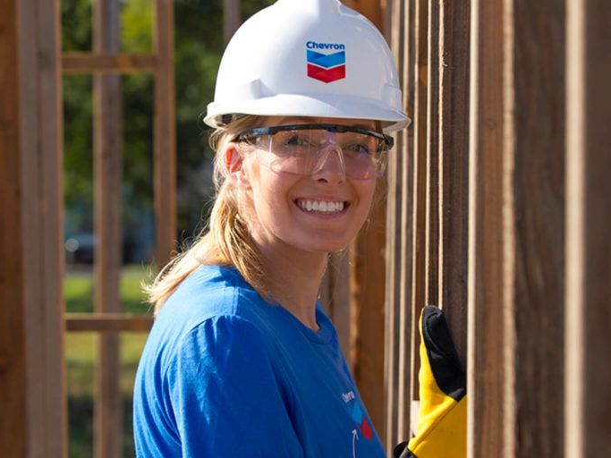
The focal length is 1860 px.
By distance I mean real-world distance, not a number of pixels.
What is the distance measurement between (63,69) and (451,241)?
7.61m

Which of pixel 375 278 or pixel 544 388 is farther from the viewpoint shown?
pixel 375 278

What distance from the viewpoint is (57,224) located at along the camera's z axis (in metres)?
8.03

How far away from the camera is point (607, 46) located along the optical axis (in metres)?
1.60

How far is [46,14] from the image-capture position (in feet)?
26.7

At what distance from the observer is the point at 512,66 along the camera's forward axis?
6.61 feet

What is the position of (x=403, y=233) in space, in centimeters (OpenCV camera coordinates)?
(30, 2, 581)

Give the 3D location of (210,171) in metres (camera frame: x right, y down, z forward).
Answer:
(-2.35, -1.43, 46.15)

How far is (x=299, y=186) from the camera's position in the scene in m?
4.10

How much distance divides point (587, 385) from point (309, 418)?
2.07m

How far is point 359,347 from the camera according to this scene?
8.08 m

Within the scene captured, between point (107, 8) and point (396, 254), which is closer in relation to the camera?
point (396, 254)

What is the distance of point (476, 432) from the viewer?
260cm

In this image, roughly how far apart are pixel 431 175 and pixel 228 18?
8.48m

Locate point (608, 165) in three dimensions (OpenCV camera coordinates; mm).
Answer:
(261, -54, 1604)

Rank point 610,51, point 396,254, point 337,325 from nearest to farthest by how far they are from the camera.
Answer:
point 610,51 < point 396,254 < point 337,325

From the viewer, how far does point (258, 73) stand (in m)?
4.35

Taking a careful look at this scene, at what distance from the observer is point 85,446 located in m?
20.1

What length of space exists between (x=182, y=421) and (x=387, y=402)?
12.2 feet

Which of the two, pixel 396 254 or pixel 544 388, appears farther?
pixel 396 254

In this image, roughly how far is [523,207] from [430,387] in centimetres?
206

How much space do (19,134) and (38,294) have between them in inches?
27.7

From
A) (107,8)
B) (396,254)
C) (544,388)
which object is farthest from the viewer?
(107,8)
